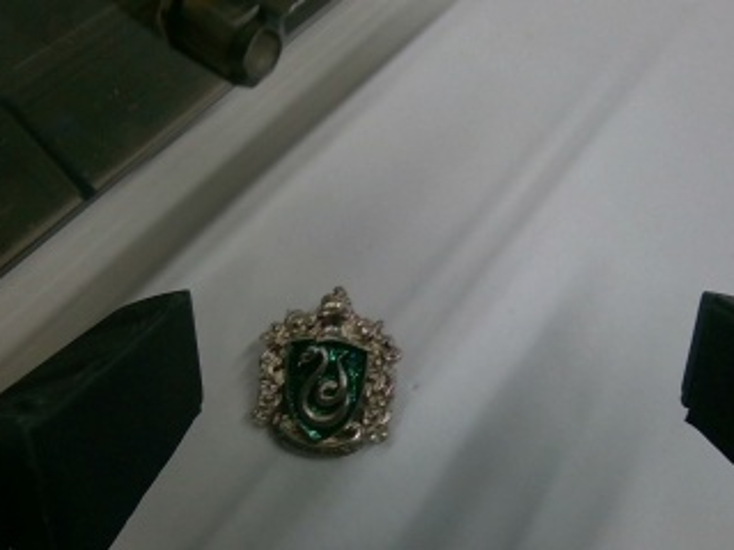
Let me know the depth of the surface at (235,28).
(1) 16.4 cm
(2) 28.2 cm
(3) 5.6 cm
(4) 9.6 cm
3
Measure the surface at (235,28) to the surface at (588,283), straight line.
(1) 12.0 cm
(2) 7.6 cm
1
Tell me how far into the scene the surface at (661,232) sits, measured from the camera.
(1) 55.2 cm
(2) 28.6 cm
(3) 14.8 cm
3
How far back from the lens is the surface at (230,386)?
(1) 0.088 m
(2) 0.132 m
2
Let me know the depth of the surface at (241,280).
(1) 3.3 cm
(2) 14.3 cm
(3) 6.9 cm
2
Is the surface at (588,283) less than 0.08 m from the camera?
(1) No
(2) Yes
1
